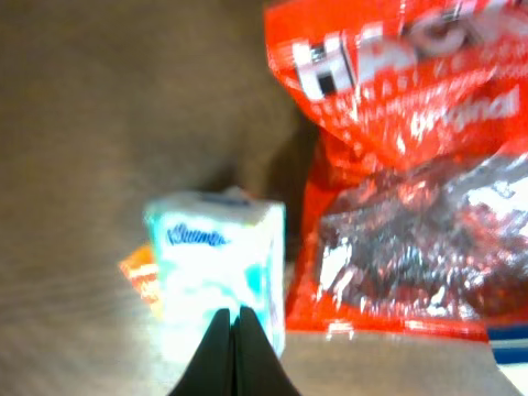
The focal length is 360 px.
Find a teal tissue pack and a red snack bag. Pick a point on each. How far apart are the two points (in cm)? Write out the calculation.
Teal tissue pack: pixel (217, 231), depth ≈ 13.1 cm
Red snack bag: pixel (439, 86), depth ≈ 11.4 cm
Gap in the image plane ≈ 8.7 cm
Depth gap = 13.1 - 11.4 = 1.7 cm
Distance = sqrt(gap in the image plane^2 + depth gap^2) = sqrt(8.7^2 + 1.7^2) = 8.9 cm
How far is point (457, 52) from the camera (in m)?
0.111
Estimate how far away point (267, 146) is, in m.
0.171
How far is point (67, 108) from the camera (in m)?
0.199
